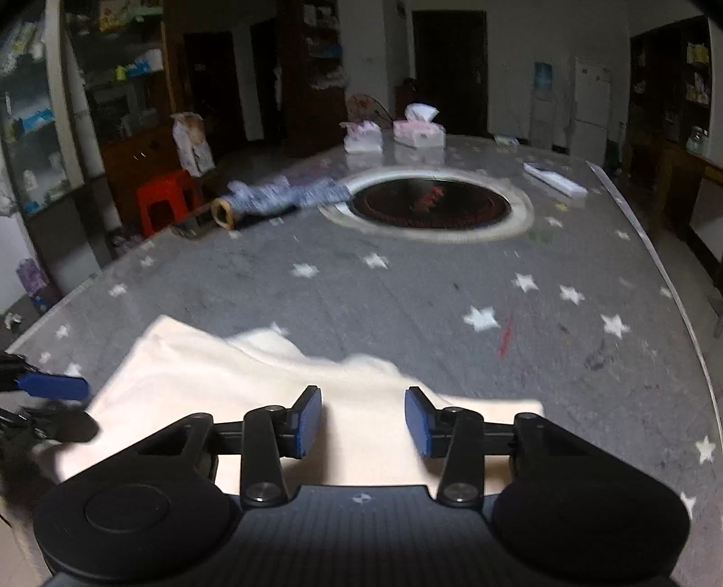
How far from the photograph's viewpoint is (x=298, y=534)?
0.04 m

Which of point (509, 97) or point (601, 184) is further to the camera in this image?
point (509, 97)

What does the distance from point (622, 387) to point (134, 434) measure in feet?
1.06

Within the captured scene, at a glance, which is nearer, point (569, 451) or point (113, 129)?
point (569, 451)

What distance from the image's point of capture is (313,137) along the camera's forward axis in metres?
3.53

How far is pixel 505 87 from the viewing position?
3.54m

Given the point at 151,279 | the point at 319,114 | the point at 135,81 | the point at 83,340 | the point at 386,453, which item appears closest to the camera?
the point at 386,453

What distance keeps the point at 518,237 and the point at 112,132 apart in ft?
8.02

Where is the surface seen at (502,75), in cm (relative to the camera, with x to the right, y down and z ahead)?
(193.3, -325.3, 344.9)

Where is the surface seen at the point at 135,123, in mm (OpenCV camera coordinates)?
(-1577, -1323, 1674)

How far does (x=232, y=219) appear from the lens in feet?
1.33

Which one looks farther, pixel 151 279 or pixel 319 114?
pixel 319 114

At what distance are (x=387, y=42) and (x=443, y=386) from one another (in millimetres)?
4468

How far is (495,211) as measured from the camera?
1.387 feet

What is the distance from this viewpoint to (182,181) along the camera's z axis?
173.4 cm

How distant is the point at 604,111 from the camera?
108.38 inches

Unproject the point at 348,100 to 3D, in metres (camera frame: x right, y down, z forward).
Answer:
(-0.159, -2.693, 3.657)

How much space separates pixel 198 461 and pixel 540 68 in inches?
198.49

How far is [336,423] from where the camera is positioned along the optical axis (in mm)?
160

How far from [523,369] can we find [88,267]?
7.151ft

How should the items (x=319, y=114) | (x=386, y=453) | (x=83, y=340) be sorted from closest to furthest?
(x=386, y=453), (x=83, y=340), (x=319, y=114)

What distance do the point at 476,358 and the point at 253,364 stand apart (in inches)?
5.75

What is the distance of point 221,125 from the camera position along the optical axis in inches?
154.37
